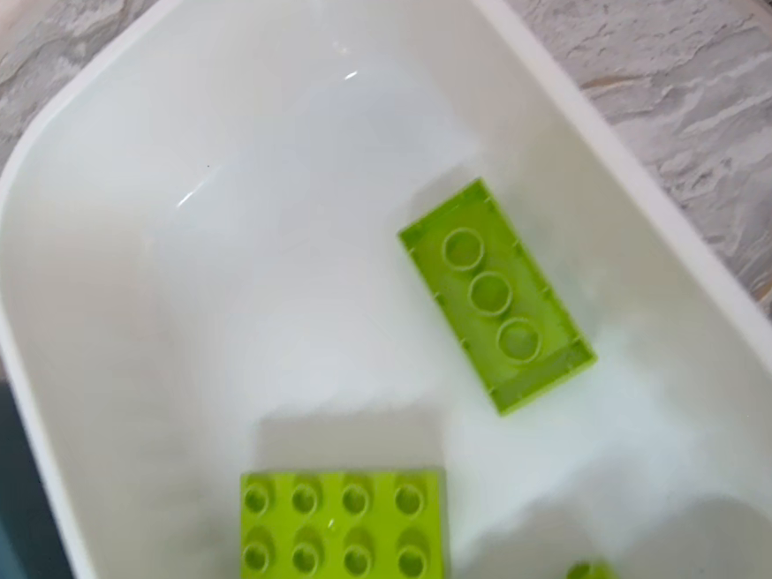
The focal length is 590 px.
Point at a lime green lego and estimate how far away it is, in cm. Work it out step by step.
Pixel: (334, 527)
Edge pixels: (240, 530), (442, 530)
Span in pixels = 442 - 240 = 202 px
Real span ~ 6.2 cm
Depth = focal length * real span / span in pixels = 590 * 6.2 / 202 = 18.1 cm
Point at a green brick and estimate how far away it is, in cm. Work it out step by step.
Pixel: (517, 332)
Edge pixels: (440, 206), (549, 387)
Span in pixels = sqrt((549 - 440)**2 + (387 - 206)**2) = 211 px
Real span ~ 6.3 cm
Depth = focal length * real span / span in pixels = 590 * 6.3 / 211 = 17.6 cm
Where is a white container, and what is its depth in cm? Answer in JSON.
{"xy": [222, 332], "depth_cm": 22.2}
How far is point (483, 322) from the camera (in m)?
0.182
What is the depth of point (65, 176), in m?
0.197
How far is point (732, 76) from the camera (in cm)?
18.3
